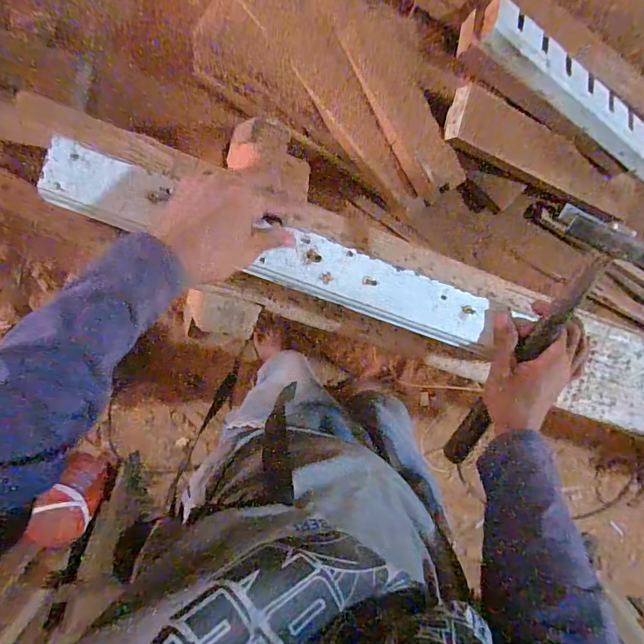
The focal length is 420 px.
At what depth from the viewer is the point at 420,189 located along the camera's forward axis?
902 millimetres

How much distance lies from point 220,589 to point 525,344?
1.146ft

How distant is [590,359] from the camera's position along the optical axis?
1.939 ft

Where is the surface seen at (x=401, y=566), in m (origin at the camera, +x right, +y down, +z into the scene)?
(0.068, 0.208, 0.358)

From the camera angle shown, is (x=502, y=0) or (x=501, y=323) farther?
(x=502, y=0)

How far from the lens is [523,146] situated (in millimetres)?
1024

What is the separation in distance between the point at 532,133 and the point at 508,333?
31.22 inches

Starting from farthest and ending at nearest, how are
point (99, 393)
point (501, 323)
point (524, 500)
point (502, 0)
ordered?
point (502, 0) → point (501, 323) → point (524, 500) → point (99, 393)

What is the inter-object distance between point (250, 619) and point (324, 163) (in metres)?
0.900

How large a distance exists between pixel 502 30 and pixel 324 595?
1.041 meters

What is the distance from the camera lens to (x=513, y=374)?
1.406 feet

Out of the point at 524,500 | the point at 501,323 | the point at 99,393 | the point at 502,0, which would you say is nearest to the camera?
the point at 99,393

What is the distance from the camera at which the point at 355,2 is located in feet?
2.785

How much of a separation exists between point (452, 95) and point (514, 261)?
18.20 inches

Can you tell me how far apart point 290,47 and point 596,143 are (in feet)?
2.424

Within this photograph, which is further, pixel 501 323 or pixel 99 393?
pixel 501 323

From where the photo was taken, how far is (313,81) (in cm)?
90.4

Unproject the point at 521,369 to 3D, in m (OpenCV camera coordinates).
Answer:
(0.202, 0.049, 0.426)

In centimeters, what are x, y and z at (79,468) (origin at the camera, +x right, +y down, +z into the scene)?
(-19.0, 11.5, 33.0)

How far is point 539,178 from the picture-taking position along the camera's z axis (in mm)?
1080

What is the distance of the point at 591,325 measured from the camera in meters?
0.580

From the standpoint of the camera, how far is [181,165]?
0.480 meters

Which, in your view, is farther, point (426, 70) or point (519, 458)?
point (426, 70)
